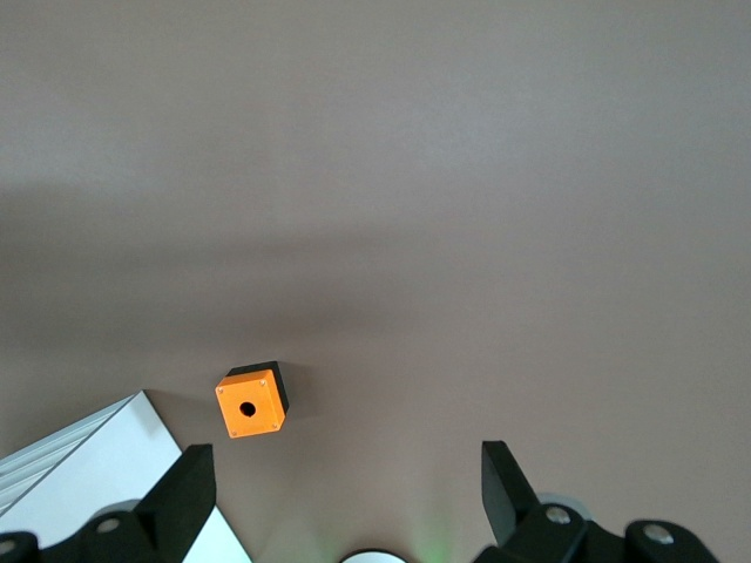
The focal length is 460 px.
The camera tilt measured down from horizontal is 77 deg.
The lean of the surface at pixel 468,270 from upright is 90 deg.
